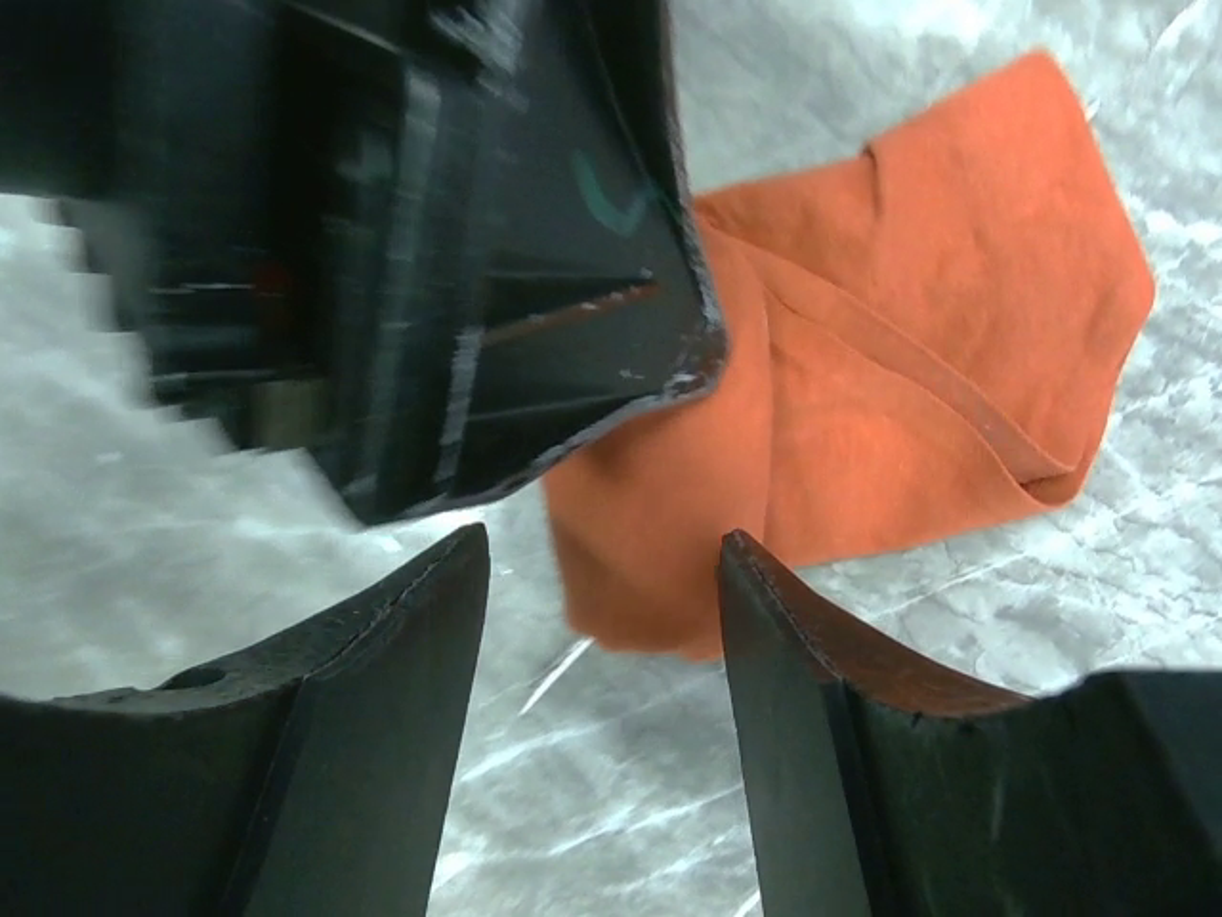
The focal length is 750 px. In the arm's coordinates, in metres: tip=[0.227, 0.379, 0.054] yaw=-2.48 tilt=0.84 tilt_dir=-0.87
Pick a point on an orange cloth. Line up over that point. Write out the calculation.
Orange cloth: at (936, 297)
Where the gripper would land: (599, 546)
Offset right in the image ≈ 0.077 m
Offset up in the image ≈ 0.055 m
Image right, in the arm's axes = (cos(yaw), sin(yaw)) = (cos(-2.48), sin(-2.48)) = (-0.789, -0.614)
Image up, in the arm's axes = (-sin(yaw), cos(yaw)) = (0.614, -0.789)
Move = offset right · image right + offset up · image up = 0.077 · (-0.789, -0.614) + 0.055 · (0.614, -0.789) = (-0.027, -0.091) m
Target = tip + move = (0.227, 0.379) + (-0.027, -0.091) = (0.200, 0.288) m
Distance to move = √((-0.027)² + (-0.091)²) = 0.095 m
Already lined up (within 0.02 m)? 0.095 ≥ 0.02, so no
